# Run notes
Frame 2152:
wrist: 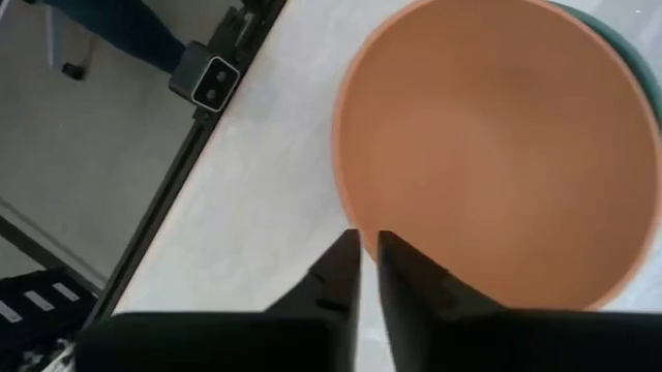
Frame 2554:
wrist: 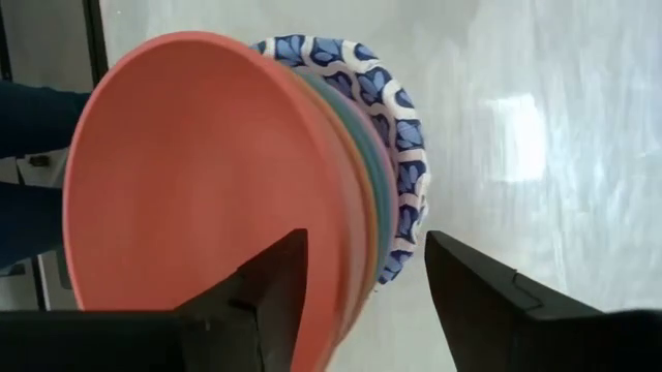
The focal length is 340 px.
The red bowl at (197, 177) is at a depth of 20.2 cm.
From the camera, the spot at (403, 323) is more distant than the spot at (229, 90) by 9.7 cm.
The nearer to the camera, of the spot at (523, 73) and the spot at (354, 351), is the spot at (523, 73).
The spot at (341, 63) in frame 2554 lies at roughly 18.1 cm from the camera.
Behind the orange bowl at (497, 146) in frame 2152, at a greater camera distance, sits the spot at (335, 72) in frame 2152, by 8.5 cm.
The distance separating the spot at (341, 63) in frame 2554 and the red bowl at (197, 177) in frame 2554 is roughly 10.9 cm.
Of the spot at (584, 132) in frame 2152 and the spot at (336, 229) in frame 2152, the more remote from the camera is the spot at (336, 229) in frame 2152.
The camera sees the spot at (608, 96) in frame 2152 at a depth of 17.0 cm.
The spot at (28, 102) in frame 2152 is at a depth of 133.3 cm.
